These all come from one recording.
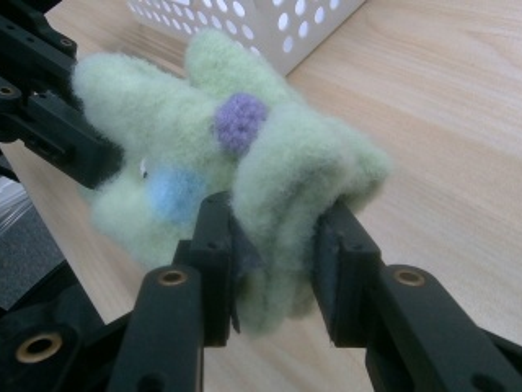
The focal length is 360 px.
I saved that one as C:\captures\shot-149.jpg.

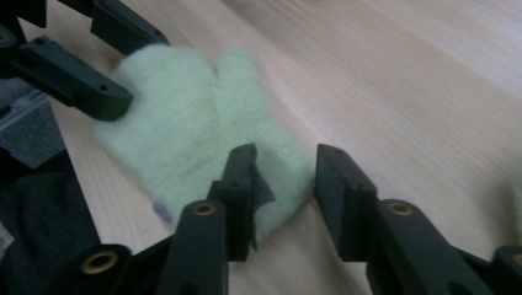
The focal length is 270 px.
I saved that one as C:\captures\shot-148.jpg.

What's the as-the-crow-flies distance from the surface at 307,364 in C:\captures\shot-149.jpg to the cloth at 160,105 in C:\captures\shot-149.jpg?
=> 11.6 centimeters.
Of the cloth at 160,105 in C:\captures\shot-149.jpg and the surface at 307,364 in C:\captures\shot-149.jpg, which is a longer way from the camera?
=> The surface at 307,364 in C:\captures\shot-149.jpg.
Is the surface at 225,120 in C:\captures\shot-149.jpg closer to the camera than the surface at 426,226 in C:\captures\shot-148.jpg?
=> No.
